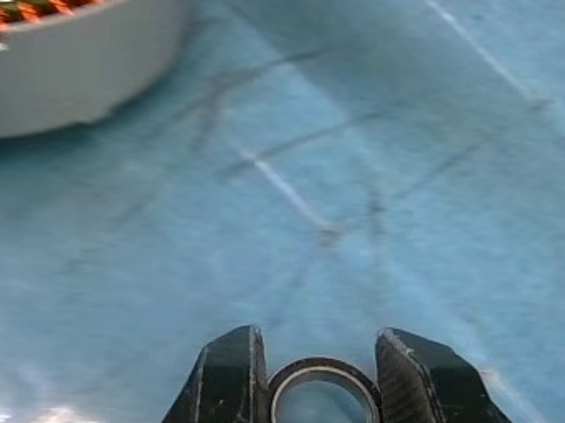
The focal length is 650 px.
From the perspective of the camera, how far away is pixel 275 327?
11.7 centimetres

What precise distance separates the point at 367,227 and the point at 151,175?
0.045 meters

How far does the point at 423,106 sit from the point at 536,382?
6.9 cm

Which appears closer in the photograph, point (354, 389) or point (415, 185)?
point (354, 389)

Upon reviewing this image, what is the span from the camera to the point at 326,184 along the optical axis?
139 millimetres

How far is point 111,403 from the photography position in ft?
0.340

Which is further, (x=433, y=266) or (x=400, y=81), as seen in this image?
(x=400, y=81)

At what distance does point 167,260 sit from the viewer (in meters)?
0.121

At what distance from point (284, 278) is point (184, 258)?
0.76 inches

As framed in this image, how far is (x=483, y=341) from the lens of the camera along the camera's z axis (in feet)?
0.406

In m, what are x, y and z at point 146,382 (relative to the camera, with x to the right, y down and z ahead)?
(-0.023, 0.029, 0.107)

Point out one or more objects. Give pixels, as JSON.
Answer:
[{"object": "small plain washer ring", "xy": [321, 418]}]

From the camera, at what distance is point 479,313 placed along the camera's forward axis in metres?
0.127

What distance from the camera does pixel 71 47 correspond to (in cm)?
11.7

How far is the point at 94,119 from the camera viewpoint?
0.134 m

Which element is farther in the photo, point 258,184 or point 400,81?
point 400,81

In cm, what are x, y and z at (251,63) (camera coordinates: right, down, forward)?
(-0.7, -3.4, 15.5)
